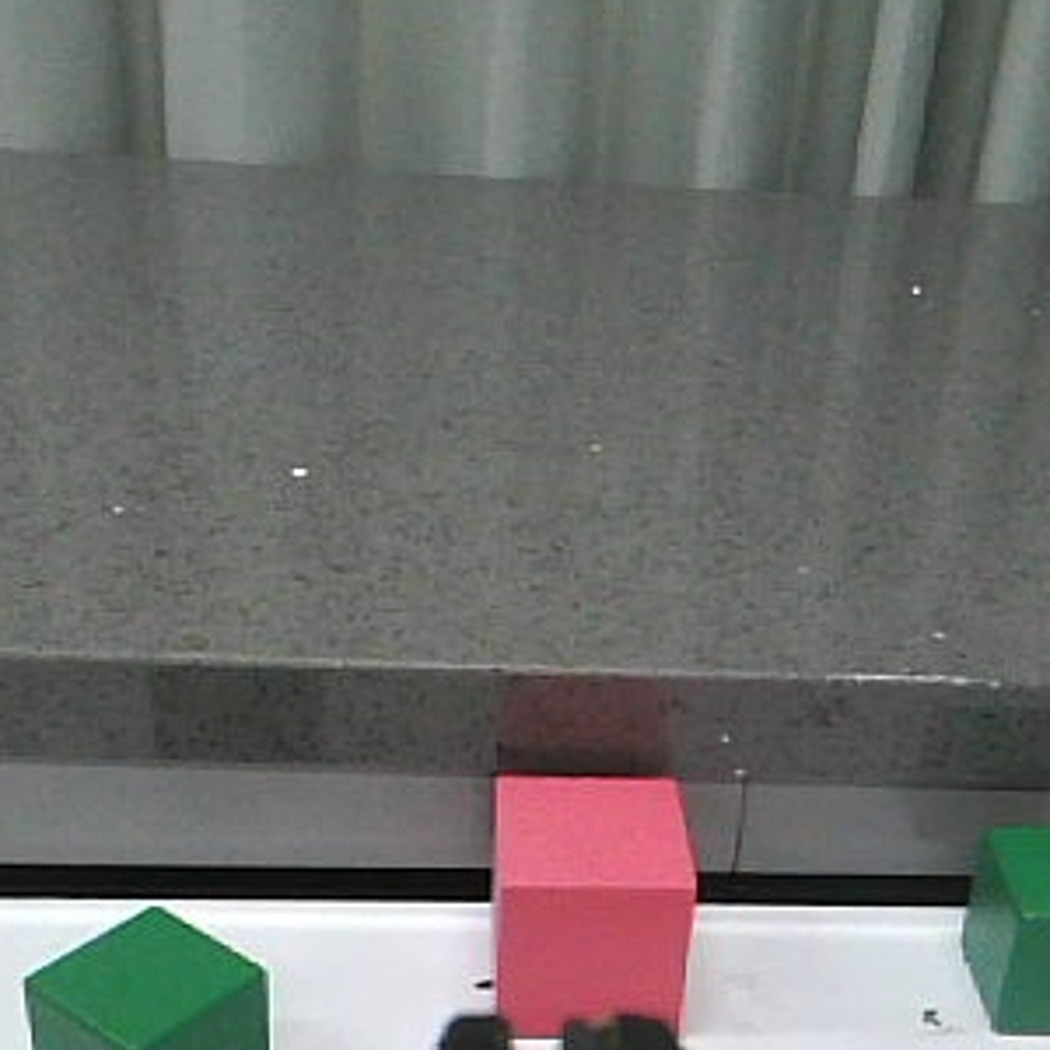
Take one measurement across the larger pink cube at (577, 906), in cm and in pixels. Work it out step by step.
Actual size ≈ 5.9 cm
Edge pixels: (495, 906), (694, 906)
Size in pixels = 694 − 495 = 199 px
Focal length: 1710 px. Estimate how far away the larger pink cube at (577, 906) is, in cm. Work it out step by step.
Distance from the camera = focal length × actual size / size in pixels = 1710 × 5.9 / 199 = 50.7 cm
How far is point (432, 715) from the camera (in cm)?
55.3
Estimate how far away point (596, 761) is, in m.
0.57
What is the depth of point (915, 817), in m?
0.59
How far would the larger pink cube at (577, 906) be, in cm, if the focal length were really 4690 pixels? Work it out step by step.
Distance from the camera = focal length × actual size / size in pixels = 4690 × 5.9 / 199 = 139.1 cm
